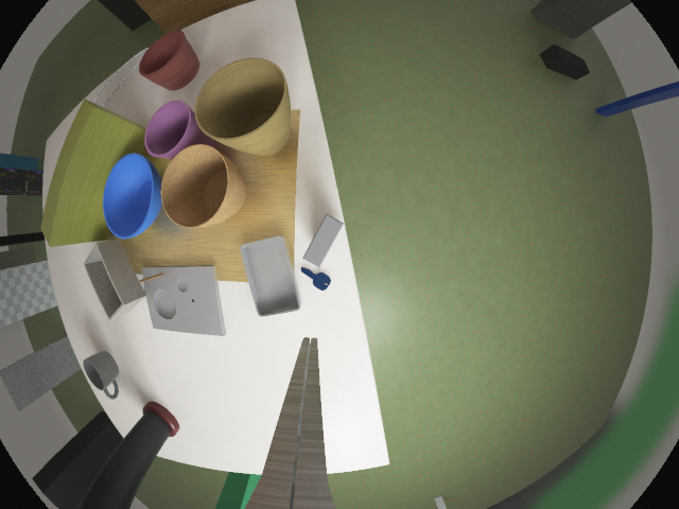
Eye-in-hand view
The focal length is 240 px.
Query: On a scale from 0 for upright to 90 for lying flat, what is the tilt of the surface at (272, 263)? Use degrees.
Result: 90 deg.
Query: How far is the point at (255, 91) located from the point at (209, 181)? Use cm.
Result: 13 cm.
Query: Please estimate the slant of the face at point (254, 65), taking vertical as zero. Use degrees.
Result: 4 deg.
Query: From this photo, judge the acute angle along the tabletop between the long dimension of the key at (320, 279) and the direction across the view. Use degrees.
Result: 35 deg.
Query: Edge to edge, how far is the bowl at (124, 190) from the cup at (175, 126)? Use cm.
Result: 2 cm.
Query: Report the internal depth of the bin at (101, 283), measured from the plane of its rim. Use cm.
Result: 5 cm.
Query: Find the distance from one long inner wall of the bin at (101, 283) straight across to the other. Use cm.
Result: 6 cm.
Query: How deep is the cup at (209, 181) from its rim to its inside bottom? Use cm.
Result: 8 cm.
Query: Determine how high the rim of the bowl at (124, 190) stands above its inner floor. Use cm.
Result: 5 cm.
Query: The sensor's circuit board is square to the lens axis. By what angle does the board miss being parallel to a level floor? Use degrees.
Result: 7 deg.
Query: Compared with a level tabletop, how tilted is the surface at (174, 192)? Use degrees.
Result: 86 deg.
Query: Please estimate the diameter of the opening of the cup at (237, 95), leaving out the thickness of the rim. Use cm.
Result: 9 cm.
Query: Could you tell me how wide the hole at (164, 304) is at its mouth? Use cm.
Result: 5 cm.
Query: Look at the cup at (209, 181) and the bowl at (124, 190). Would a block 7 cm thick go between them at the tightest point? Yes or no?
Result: No.
